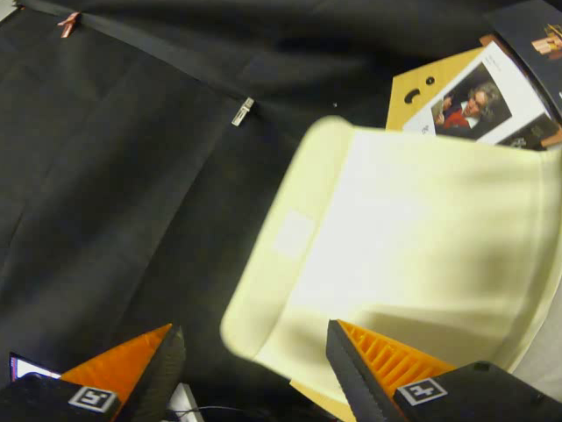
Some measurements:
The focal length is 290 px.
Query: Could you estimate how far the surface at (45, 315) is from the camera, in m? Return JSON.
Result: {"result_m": 0.564}
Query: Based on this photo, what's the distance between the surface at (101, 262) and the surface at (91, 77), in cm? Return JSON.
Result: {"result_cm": 67.9}
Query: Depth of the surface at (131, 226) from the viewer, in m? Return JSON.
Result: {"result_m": 0.729}
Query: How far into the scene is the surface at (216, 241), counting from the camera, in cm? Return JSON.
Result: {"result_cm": 83.2}
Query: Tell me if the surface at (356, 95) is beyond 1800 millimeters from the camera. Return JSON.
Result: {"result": false}
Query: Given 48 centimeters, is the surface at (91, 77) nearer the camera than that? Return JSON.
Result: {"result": false}
